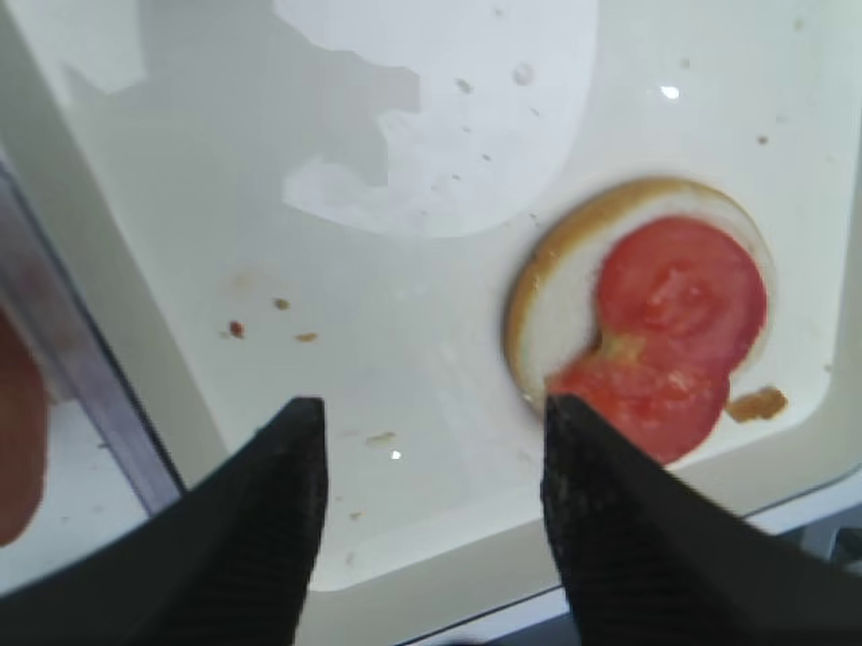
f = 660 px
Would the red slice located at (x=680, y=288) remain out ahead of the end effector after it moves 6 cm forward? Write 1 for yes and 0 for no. 1
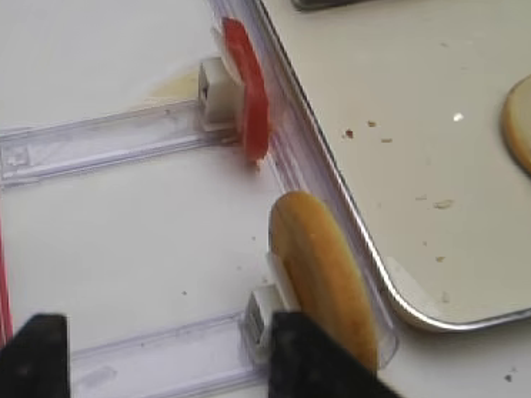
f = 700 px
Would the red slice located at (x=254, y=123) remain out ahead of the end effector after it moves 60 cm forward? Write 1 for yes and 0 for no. 0
